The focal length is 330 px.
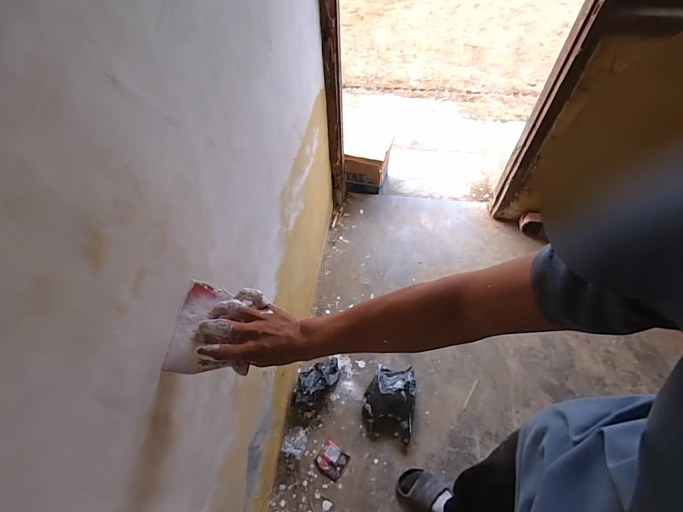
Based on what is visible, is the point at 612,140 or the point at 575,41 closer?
the point at 575,41

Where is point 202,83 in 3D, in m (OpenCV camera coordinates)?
(-0.190, -0.234, 0.451)

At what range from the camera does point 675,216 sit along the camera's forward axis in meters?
1.370

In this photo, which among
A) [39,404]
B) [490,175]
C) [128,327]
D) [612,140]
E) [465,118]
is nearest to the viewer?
[39,404]

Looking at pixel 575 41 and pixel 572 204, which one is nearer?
pixel 575 41

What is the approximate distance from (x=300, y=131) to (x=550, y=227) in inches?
50.77

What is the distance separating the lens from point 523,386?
1.207 metres

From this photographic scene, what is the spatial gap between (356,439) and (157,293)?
3.213ft

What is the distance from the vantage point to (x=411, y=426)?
1136mm

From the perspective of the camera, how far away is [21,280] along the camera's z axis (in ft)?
0.807

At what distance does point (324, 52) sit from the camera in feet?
3.599

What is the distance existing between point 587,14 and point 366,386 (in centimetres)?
139.5

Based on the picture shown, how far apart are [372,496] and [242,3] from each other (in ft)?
4.291

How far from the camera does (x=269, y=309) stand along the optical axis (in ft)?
1.556

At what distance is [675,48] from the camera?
1.047 metres

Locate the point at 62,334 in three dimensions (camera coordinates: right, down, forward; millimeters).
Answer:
(-235, 66, 280)

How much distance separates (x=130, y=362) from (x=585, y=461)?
51.1 centimetres

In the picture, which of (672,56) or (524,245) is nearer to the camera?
(672,56)

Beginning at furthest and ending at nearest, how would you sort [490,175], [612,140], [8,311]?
[490,175]
[612,140]
[8,311]

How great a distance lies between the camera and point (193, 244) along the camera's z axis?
0.475 m

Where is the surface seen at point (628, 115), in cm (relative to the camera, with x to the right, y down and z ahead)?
(104.7, -51.5, 121.2)

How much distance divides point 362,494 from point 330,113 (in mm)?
1348

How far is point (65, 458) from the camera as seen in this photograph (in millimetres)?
305
